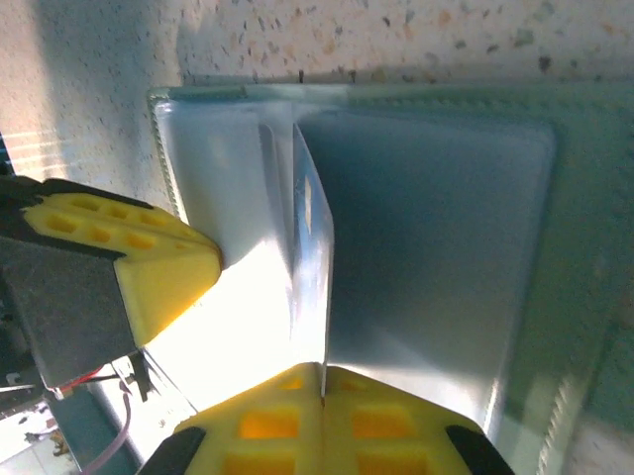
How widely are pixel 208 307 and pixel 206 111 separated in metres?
0.098

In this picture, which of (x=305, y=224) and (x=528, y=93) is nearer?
(x=528, y=93)

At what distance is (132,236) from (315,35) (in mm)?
89

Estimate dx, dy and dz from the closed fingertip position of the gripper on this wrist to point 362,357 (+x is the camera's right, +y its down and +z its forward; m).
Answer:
(0.012, 0.002, 0.030)

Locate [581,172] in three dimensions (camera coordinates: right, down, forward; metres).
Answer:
(0.045, -0.012, 0.066)

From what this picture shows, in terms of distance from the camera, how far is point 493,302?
8.5 centimetres

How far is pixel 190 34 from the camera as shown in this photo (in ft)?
0.435

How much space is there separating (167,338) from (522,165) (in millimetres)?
255

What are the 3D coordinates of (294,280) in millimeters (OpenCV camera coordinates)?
(-8, 13, 129)

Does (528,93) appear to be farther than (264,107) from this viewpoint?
No

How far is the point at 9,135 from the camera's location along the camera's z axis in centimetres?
45.8

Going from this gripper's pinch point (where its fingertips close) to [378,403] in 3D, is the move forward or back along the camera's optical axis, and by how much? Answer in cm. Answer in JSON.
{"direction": "back", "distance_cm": 2.2}

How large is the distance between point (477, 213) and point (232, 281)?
0.110 meters

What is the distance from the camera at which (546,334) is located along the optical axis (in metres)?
0.080

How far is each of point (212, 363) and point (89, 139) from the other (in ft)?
0.539

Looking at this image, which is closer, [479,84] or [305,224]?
[479,84]

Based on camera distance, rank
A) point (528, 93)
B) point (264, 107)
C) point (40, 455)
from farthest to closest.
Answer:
point (40, 455)
point (264, 107)
point (528, 93)

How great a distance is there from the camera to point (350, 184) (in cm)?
10.2

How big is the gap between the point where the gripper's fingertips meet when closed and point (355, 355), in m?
0.033

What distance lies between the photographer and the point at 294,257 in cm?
12.6

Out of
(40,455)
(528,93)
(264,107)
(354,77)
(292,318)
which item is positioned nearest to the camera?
(528,93)

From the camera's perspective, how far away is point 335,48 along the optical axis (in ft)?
0.306

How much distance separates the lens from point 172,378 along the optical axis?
0.296 m

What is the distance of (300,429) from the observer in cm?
6.3

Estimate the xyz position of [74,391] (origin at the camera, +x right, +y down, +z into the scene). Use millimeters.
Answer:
(-421, 259, 663)

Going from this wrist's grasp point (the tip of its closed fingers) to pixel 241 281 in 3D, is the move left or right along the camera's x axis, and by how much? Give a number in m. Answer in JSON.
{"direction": "left", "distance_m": 0.033}

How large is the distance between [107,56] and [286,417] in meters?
0.194
